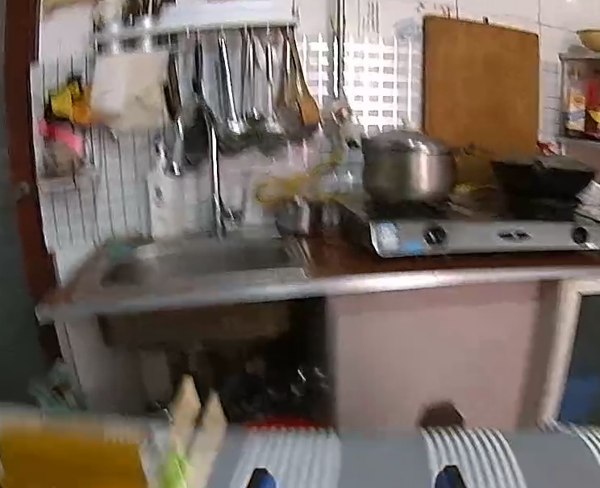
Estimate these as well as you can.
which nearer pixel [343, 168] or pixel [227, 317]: pixel [227, 317]
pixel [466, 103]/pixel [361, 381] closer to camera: pixel [361, 381]
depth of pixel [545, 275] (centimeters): 106
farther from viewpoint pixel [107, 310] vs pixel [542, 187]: pixel [542, 187]
